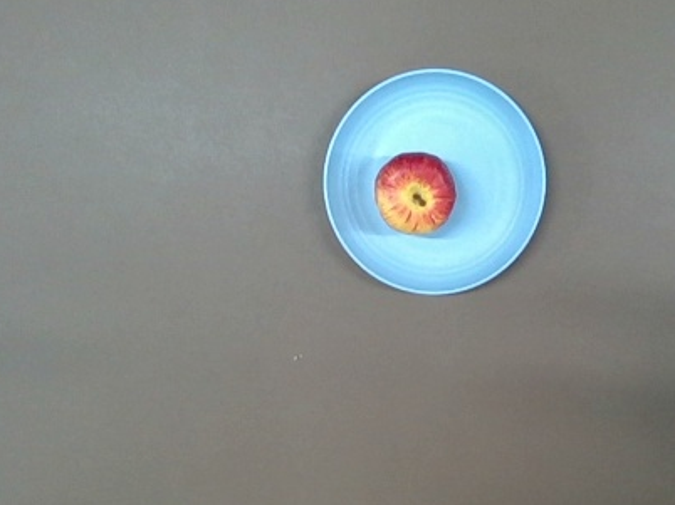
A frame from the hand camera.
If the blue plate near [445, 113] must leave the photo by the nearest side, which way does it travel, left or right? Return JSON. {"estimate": "right"}
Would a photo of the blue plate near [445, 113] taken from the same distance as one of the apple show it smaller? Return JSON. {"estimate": "no"}
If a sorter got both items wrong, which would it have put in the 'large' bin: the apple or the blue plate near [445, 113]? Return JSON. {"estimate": "the apple"}
